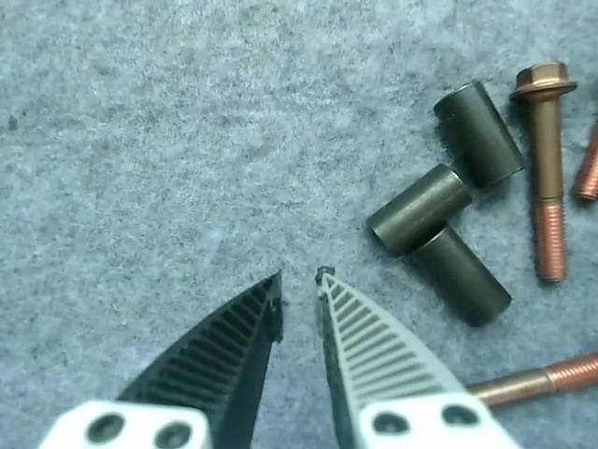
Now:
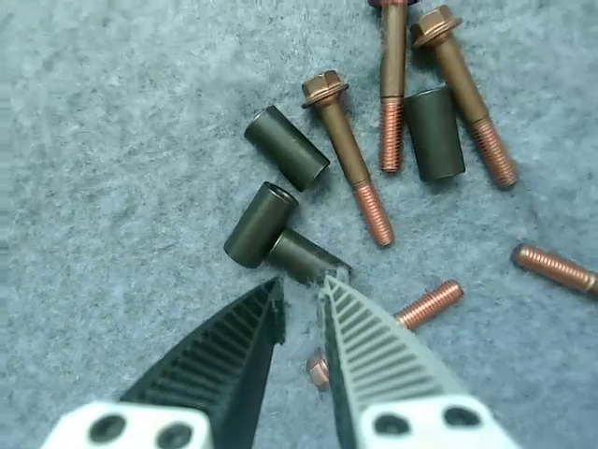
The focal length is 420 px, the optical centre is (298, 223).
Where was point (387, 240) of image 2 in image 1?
[558, 277]
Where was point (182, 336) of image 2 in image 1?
hidden
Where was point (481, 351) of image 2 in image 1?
out of view
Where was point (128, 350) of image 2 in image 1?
[197, 309]
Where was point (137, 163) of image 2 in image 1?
[292, 101]
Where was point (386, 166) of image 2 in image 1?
[585, 190]
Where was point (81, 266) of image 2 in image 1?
[183, 194]
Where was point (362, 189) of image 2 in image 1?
[548, 208]
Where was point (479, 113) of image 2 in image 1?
out of view
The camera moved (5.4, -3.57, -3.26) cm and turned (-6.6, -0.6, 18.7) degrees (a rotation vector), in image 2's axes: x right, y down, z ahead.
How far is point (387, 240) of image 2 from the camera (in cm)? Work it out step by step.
Match in image 1: (558, 277)
Lens distortion: small
Without the rotation = (558, 277) rotated by (6.6, 0.6, -18.7) degrees = (561, 142)
Disparity in x = 561 - 387 = 174 px
Pixels from centre = 561 - 298 = 263 px
Depth = (focal length × move right - pixels from centre × move ahead) / disparity = (420 × 5.4 - 263 × (-3.26)) / 174 = (2268 - (-857.38)) / 174 = 3125.38 / 174 = 18.0 cm
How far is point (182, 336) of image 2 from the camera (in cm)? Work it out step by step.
Match in image 1: hidden, so can't triangulate
Depth ≈ 20.1 cm
